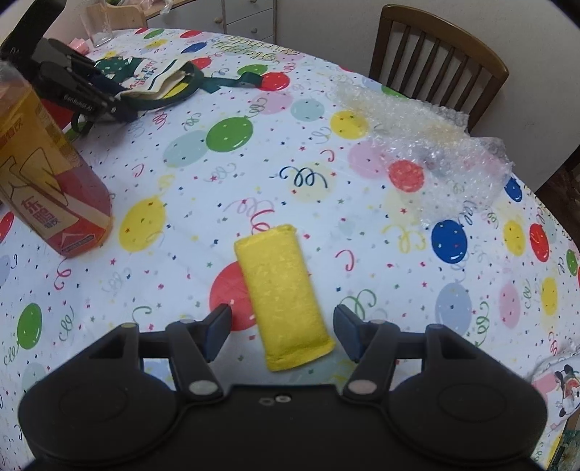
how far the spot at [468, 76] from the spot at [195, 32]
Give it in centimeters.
about 79.6 centimetres
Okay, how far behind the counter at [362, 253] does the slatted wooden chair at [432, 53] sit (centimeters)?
about 42.1 centimetres
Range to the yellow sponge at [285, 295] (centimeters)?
about 16.1 centimetres
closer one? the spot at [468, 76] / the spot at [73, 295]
the spot at [73, 295]
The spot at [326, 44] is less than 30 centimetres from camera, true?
no
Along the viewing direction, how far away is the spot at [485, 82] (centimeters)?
about 53.7 centimetres
